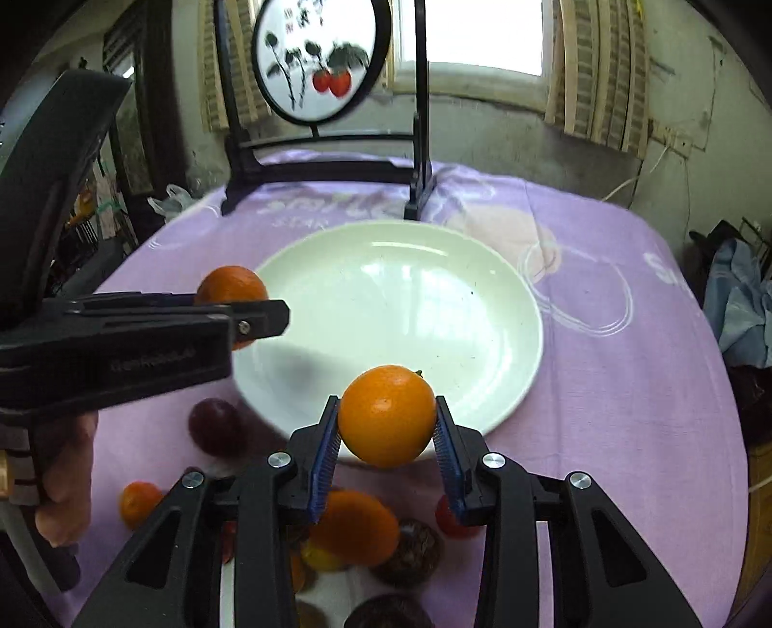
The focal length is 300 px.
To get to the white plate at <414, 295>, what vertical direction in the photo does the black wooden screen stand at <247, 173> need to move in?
down

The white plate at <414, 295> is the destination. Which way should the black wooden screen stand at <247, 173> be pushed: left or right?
right

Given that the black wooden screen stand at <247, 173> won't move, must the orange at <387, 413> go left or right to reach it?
left

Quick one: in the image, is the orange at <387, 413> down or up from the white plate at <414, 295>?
down

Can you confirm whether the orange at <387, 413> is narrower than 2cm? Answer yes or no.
no

